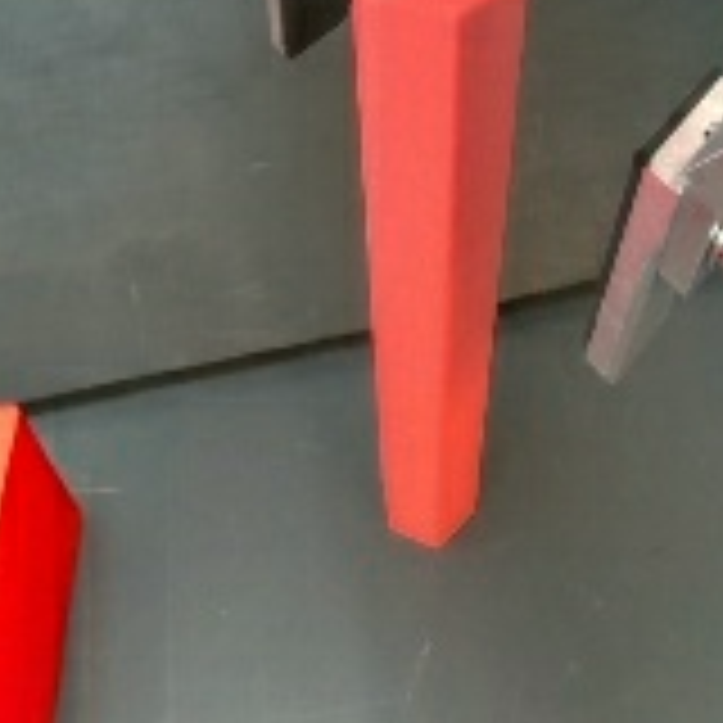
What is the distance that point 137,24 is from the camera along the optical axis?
0.237m

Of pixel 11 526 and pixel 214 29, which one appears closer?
pixel 11 526

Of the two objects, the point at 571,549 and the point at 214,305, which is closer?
the point at 571,549

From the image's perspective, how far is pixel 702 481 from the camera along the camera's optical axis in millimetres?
234

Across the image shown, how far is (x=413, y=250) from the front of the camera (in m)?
0.150

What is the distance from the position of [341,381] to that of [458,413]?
3.15 inches

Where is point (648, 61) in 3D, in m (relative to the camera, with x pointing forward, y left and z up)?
(0.250, -0.106, 0.083)

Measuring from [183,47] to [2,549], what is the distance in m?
0.130

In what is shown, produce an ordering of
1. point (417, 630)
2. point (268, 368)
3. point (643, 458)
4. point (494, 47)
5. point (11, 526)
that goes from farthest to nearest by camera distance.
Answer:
point (268, 368)
point (643, 458)
point (417, 630)
point (11, 526)
point (494, 47)

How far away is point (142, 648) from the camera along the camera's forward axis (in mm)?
222

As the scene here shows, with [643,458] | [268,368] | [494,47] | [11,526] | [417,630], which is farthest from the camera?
[268,368]

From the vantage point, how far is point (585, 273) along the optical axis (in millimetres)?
265

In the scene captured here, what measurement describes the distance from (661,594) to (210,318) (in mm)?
166

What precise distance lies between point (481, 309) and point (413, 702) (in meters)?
0.095

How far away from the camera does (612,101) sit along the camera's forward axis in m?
0.252

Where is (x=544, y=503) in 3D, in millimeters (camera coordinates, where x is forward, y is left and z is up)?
(235, -61, -35)

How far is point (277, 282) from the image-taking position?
0.837ft

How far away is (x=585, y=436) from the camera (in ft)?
0.804

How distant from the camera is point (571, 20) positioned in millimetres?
245

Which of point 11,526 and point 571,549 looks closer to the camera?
point 11,526

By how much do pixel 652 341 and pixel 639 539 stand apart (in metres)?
0.063

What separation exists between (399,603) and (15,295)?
15.2 cm

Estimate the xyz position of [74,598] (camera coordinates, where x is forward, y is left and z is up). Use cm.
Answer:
(23.1, 9.0, -5.6)
